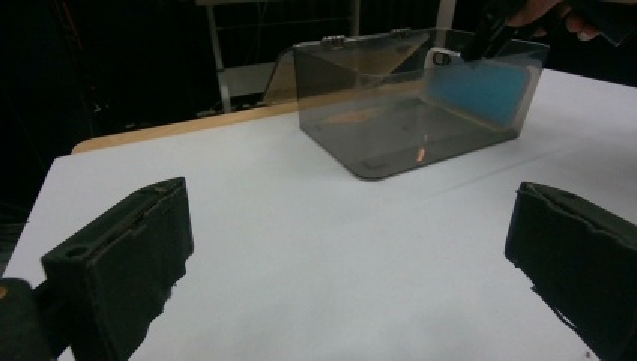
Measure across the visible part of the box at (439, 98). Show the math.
Actual size ≈ 25.2 cm
Endpoints: (300, 113), (533, 89)
Size in pixels = √((533 − 300)² + (113 − 89)²) = 234 px
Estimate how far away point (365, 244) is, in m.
0.24
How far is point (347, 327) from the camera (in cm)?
18.2
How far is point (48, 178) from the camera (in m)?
0.33
